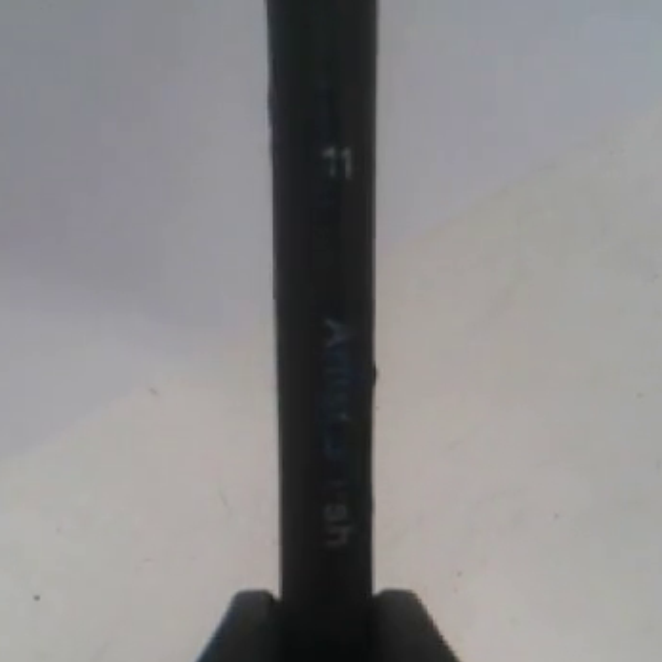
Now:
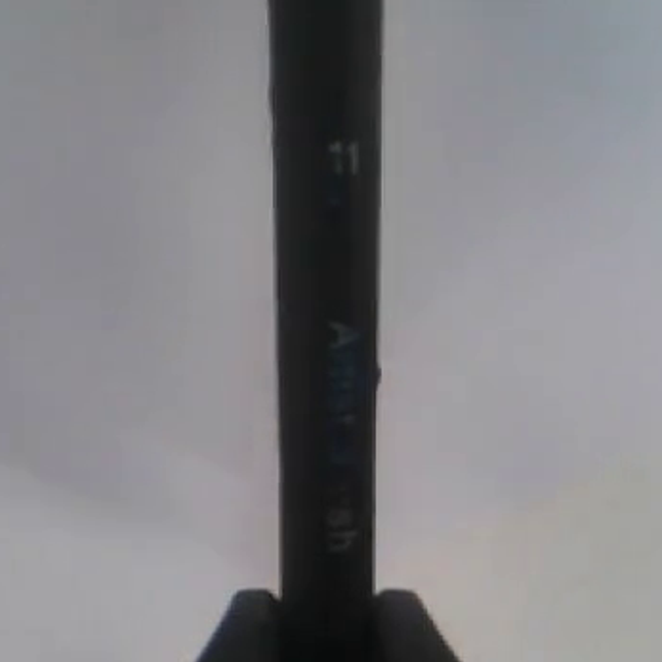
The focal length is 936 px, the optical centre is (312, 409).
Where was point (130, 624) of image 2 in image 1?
[21, 376]
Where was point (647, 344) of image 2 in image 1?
[530, 66]
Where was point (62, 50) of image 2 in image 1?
out of view
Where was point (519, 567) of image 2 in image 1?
[416, 311]
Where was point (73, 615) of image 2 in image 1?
out of view
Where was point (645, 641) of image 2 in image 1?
[562, 385]
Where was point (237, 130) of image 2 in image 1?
out of view
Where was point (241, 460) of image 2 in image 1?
[106, 208]
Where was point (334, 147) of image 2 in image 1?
moved
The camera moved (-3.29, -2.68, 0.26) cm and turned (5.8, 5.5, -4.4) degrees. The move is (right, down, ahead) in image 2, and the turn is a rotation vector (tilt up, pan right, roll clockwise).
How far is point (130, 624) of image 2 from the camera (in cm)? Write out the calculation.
In image 1: (21, 376)
Lens distortion: small
With the camera's turn undone = (21, 376) rotated by (-5.8, -5.5, 4.4) degrees = (-81, 445)
Shift in x = -81 - 130 = -211 px
Pixels from centre = -81 - 312 = -393 px
Depth = (focal length * move right - pixels from centre * move ahead) / shift = (936 * (-3.29) - (-393) * 0.26) / (-211) = (-3079.44 - (-102.18)) / (-211) = -2977.26 / (-211) = 14.1 cm
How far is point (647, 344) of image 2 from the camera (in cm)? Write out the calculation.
In image 1: (530, 66)
Lens distortion: small
With the camera's turn undone = (530, 66) rotated by (-5.8, -5.5, 4.4) degrees = (453, 188)
Shift in x = 453 - 647 = -194 px
Pixels from centre = 453 - 312 = 141 px
Depth = (focal length * move right - pixels from centre * move ahead) / shift = (936 * (-3.29) - 141 * 0.26) / (-194) = (-3079.44 - 36.66) / (-194) = -3116.1 / (-194) = 16.1 cm
